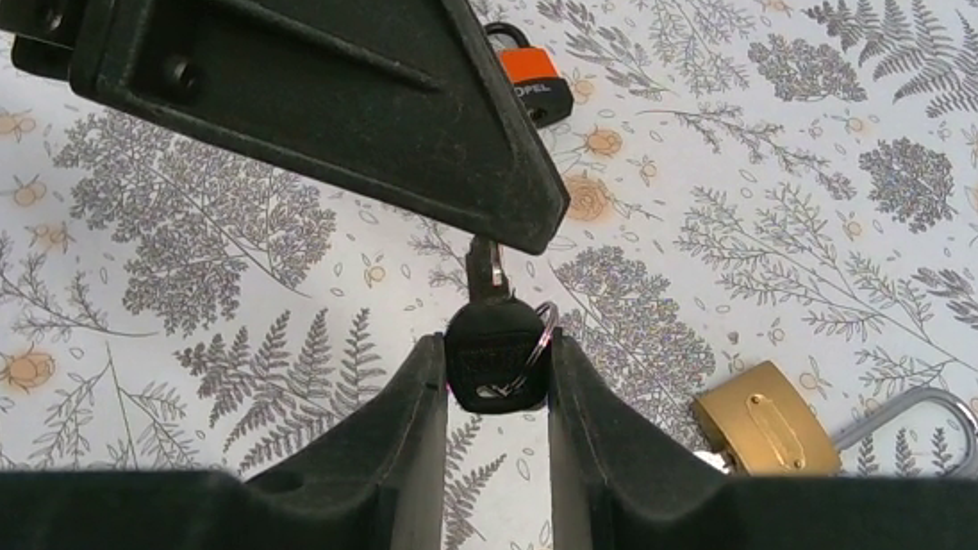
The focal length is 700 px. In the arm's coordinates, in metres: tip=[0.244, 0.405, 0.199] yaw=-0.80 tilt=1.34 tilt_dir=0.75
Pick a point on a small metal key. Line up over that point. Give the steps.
Small metal key: at (497, 340)
Going straight down, the gripper lands at: (500, 353)
Gap right in the picture: about -0.001 m
Gap up in the picture: about 0.000 m
Picture right, in the arm's axes = (cos(yaw), sin(yaw)) = (cos(-0.80), sin(-0.80)) = (0.697, -0.717)
Picture up, in the arm's axes = (-sin(yaw), cos(yaw)) = (0.717, 0.697)
Move = gap right * picture right + gap up * picture up = -0.001 * (0.697, -0.717) + 0.000 * (0.717, 0.697) = (-0.001, 0.001) m
Goal = tip + move = (0.244, 0.405) + (-0.001, 0.001) = (0.243, 0.406) m
Length of the move = sqrt((-0.001)^2 + 0.001^2) = 0.001 m
Lined up to begin with (within 0.02 m)? 0.001 < 0.02, so yes
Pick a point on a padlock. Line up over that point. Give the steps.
Padlock: at (545, 93)
Going straight down, the gripper lands at: (500, 353)
Gap right in the picture: about 0.031 m
Gap up in the picture: about 0.198 m
Picture right, in the arm's axes = (cos(yaw), sin(yaw)) = (cos(-0.80), sin(-0.80)) = (0.697, -0.717)
Picture up, in the arm's axes = (-sin(yaw), cos(yaw)) = (0.717, 0.697)
Move = gap right * picture right + gap up * picture up = 0.031 * (0.697, -0.717) + 0.198 * (0.717, 0.697) = (0.164, 0.116) m
Goal = tip + move = (0.244, 0.405) + (0.164, 0.116) = (0.408, 0.521) m
Length of the move = sqrt(0.164^2 + 0.116^2) = 0.201 m
Lined up to begin with (within 0.02 m)? 0.201 >= 0.02, so no
